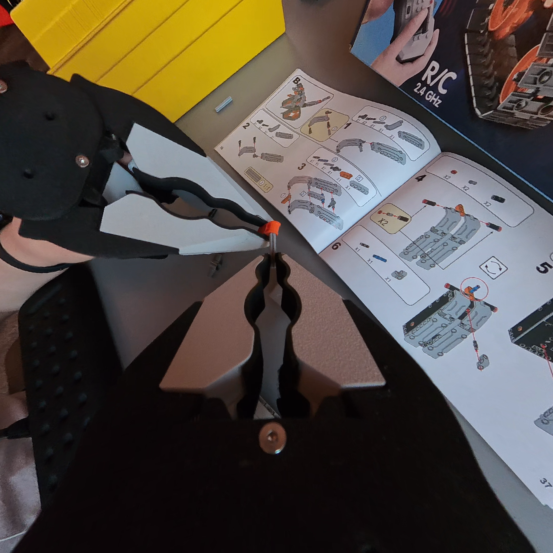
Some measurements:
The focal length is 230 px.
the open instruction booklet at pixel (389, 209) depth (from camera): 176 millimeters
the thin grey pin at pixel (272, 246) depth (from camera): 152 millimeters
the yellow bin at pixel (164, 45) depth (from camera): 230 millimeters
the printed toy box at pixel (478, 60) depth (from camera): 132 millimeters
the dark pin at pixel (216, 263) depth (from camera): 213 millimeters
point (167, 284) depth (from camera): 232 millimeters
